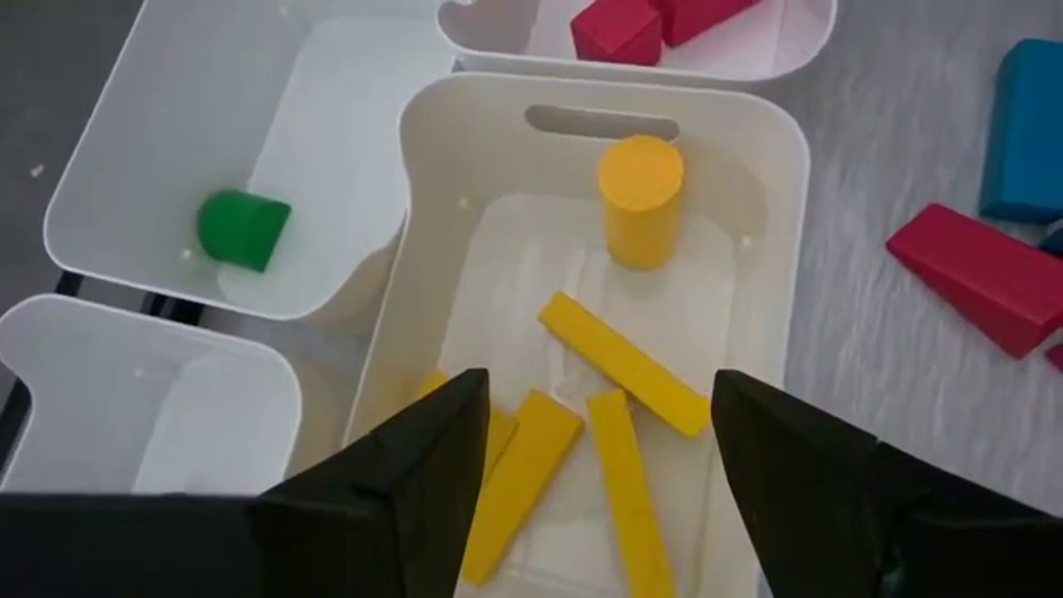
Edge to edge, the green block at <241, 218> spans 3.8 centimeters.
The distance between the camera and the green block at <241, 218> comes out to 26.6 centimeters.
